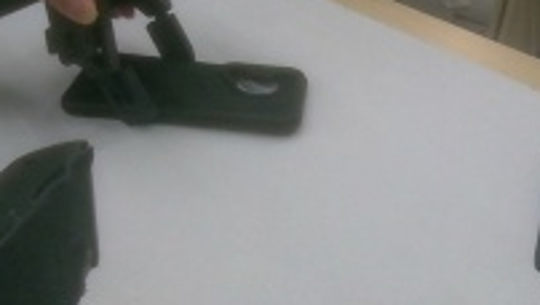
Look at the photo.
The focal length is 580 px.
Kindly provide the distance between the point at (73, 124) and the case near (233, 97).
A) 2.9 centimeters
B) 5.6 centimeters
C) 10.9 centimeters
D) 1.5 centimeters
C

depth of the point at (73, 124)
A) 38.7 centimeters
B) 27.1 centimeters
A

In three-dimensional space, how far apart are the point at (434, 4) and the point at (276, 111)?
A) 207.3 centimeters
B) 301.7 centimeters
A

